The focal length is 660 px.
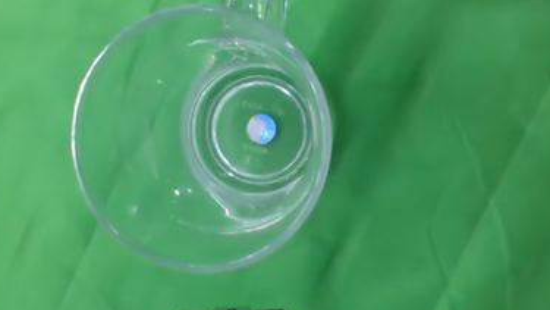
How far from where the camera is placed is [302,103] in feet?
1.130

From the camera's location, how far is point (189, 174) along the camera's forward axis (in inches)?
14.06

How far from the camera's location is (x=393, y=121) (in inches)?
13.39

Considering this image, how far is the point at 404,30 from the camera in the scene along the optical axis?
1.102 ft

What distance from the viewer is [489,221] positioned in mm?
336

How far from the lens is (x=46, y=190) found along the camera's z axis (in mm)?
371

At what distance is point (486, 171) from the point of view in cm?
33.5

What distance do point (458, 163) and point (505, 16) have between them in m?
0.075

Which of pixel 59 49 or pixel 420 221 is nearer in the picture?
pixel 420 221

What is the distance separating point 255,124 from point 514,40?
13.4 cm

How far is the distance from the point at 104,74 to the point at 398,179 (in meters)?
0.167

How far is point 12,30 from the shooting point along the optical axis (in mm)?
367

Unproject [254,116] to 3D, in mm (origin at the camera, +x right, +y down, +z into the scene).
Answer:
(-11, -20, 350)

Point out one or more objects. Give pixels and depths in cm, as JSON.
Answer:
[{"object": "mug", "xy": [201, 137], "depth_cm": 35.5}]

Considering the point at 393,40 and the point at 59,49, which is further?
the point at 59,49

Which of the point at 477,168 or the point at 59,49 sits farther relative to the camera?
the point at 59,49

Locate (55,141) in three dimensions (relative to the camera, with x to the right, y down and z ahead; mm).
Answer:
(-124, -7, 368)

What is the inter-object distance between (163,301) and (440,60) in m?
0.195
